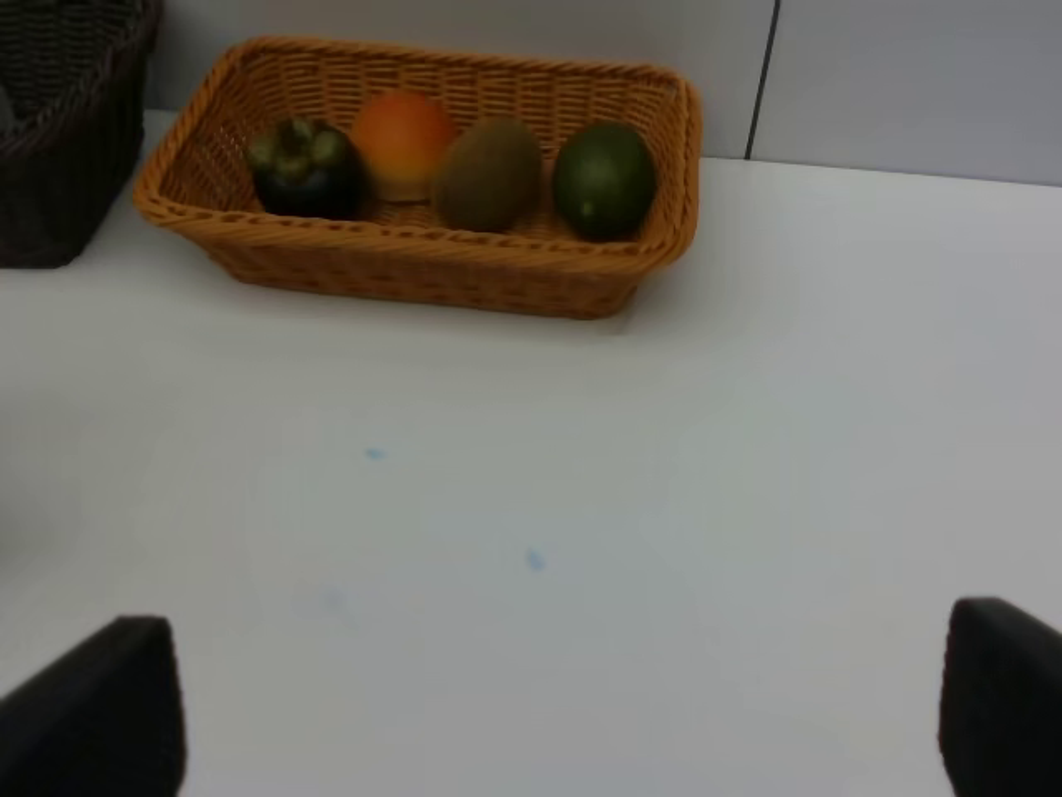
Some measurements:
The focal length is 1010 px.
### Which would take fewer copies to span the length of a table: the orange-red fruit at 404,133 or the orange basket at 400,256?
The orange basket

### Would swinging the camera right bring the dark basket at 72,53 closer to the middle of the image?
No

### Scanned at equal distance, which of the orange basket at 400,256 or the orange-red fruit at 404,133 would fill more pixels of a time-of-flight sensor's image?
The orange basket

### Which side of the frame, left or right, holds the dark basket at 72,53?
Left

